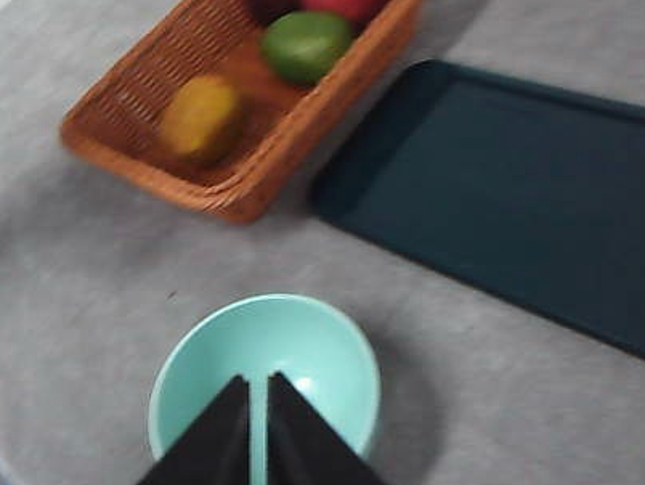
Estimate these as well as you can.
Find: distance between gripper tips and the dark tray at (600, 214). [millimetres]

approx. 364 millimetres

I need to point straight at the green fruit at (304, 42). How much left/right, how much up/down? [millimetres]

right 35 millimetres, then up 5 millimetres

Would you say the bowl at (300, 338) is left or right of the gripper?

right

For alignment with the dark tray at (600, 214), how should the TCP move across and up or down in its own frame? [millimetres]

right 201 millimetres, then down 76 millimetres

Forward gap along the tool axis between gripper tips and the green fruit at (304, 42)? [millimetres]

approx. 434 millimetres

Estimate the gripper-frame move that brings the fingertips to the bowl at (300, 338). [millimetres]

right 25 millimetres, then down 132 millimetres, then forward 246 millimetres

